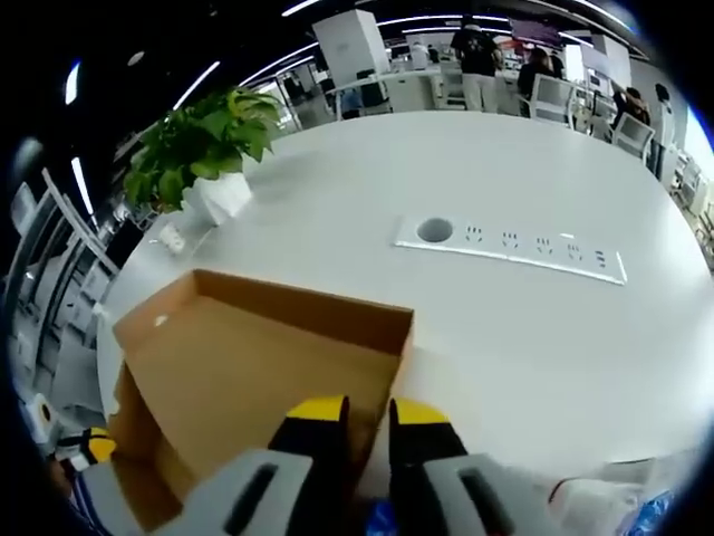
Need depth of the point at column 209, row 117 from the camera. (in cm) 25.0 cm
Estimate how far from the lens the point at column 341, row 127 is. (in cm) 63.9 cm
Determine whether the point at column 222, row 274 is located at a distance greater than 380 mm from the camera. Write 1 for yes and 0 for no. 0
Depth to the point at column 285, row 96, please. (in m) 4.040 m
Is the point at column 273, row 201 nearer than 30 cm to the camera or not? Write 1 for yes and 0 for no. 0
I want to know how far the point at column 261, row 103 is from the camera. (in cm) 31.6 cm
